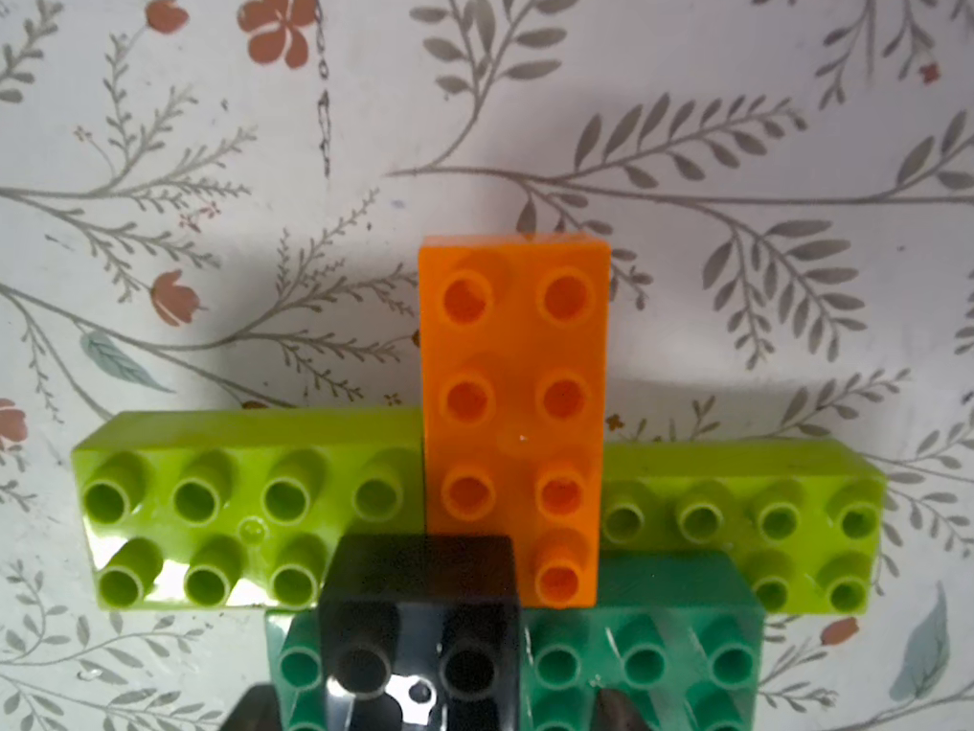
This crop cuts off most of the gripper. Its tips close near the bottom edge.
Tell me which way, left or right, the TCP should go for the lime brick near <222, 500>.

Left

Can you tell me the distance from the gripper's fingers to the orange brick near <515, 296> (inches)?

2.5 in

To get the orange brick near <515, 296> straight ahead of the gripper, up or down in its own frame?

Up

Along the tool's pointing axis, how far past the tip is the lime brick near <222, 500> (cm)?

3.3 cm

